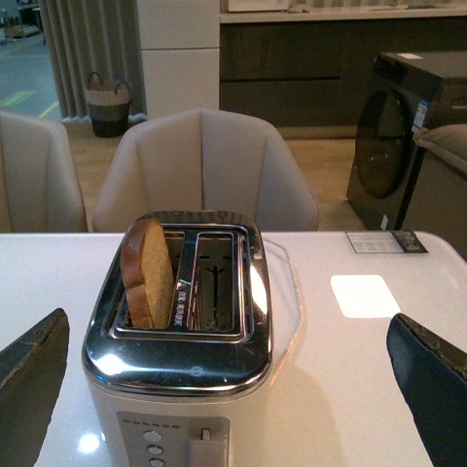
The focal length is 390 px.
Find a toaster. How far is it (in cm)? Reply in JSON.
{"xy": [179, 391], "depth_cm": 26.5}
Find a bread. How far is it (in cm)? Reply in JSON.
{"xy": [144, 255], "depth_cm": 33.6}
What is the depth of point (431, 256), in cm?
70.3
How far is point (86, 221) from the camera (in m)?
0.898
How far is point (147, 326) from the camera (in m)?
0.332
